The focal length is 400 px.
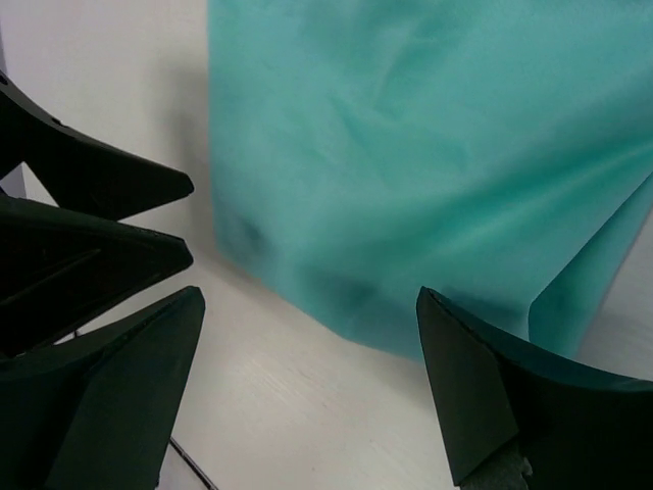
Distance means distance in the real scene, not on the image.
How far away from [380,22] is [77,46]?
0.337 metres

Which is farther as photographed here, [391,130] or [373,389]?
[373,389]

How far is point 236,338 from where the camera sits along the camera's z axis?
0.316 m

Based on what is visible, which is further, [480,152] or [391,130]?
[391,130]

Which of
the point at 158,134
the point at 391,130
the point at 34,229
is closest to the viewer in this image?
the point at 34,229

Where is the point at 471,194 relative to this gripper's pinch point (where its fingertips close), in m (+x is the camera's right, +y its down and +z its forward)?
(0.067, -0.040, 0.018)

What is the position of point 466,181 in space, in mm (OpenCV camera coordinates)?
(59, -29, 168)

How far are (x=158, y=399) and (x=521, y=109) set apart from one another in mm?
160

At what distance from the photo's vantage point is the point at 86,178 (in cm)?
23.5

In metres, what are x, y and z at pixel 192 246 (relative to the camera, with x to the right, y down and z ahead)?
(-0.110, -0.004, 0.326)

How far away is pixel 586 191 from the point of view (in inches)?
5.55

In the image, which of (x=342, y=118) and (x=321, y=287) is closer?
(x=342, y=118)

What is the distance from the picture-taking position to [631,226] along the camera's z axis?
140mm

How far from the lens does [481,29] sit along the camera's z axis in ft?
0.514

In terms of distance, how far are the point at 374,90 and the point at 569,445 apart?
0.171m

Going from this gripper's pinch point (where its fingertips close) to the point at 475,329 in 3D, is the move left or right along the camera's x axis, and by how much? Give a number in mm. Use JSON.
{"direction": "right", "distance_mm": 44}

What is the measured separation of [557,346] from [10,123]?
0.291m

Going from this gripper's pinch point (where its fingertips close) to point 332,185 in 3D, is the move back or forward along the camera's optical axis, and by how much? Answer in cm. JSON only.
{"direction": "forward", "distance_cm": 6.8}

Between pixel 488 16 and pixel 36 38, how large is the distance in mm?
487

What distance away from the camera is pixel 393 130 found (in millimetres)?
189

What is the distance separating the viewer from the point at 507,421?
7.7 centimetres

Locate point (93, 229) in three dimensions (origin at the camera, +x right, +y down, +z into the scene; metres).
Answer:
(-0.093, -0.009, 0.158)

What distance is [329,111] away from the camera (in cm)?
21.1

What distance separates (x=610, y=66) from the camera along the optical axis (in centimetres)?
13.3

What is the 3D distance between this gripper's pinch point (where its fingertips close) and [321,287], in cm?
9.1

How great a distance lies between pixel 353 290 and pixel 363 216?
4.5cm

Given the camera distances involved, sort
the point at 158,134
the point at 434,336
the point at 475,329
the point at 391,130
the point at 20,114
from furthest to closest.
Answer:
the point at 158,134 > the point at 20,114 > the point at 391,130 > the point at 434,336 > the point at 475,329
